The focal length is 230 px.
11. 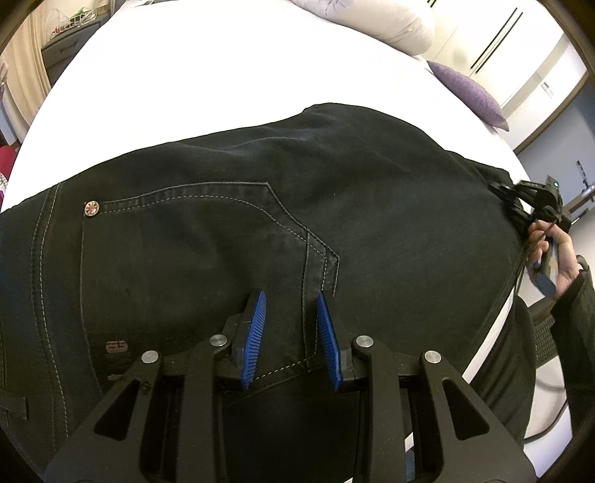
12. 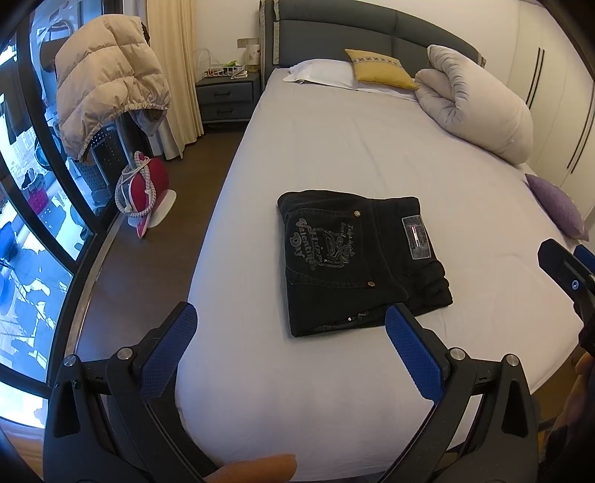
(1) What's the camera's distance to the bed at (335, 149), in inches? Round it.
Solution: Somewhere near 25 inches.
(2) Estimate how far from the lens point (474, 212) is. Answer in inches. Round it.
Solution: Point (474, 212) sits about 20 inches away.
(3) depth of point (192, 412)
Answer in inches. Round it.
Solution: It's roughly 9 inches from the lens.
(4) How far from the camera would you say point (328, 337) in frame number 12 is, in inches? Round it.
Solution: Its depth is about 12 inches.
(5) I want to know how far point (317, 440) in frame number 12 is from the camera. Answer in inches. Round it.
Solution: The camera is 8 inches from point (317, 440) in frame number 12.
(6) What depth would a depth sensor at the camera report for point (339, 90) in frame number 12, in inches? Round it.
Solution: About 43 inches from the camera.
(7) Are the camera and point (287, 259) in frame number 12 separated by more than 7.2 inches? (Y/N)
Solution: Y
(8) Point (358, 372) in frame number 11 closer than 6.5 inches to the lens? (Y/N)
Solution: Y
